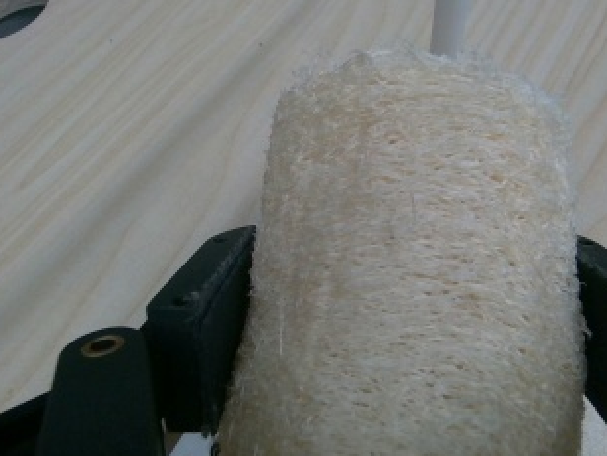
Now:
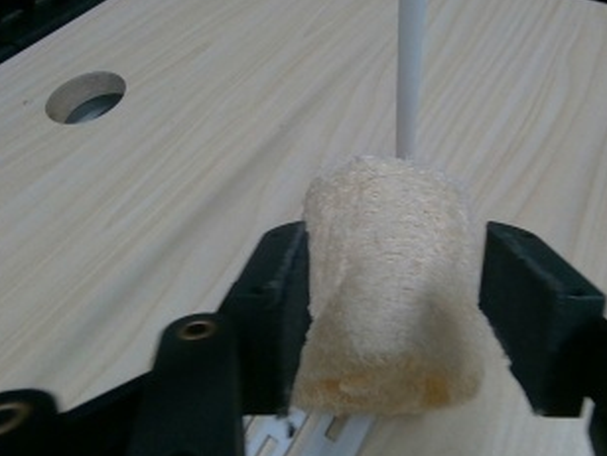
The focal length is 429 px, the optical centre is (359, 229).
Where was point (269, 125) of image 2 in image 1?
[244, 43]
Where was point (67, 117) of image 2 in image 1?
out of view
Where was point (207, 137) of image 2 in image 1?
[160, 60]
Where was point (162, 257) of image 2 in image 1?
[96, 230]
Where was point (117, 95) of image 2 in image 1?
[45, 8]
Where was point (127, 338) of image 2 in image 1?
[43, 348]
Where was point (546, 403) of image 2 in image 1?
on the gripper
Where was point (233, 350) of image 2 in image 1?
on the gripper
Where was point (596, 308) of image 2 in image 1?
on the gripper
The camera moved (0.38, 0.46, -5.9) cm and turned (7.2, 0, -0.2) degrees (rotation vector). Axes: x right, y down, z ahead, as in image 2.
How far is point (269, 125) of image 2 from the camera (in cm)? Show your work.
Match in image 1: (244, 43)
Lens distortion: small
Without the rotation = (244, 43) rotated by (-7.2, 0, 0.2) degrees = (250, 104)
Shift in y = 104 - 125 = -21 px
Pixels from centre = 104 - 229 = -125 px
Depth = (focal length * move down - pixels from centre * move ahead) / shift = (429 * 0.46 - (-125) * (-5.9)) / (-21) = (197.34 - 737.5) / (-21) = -540.16 / (-21) = 25.7 cm
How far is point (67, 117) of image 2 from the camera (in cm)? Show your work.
Match in image 1: out of view, so can't triangulate
Depth by eye ≈ 29.4 cm
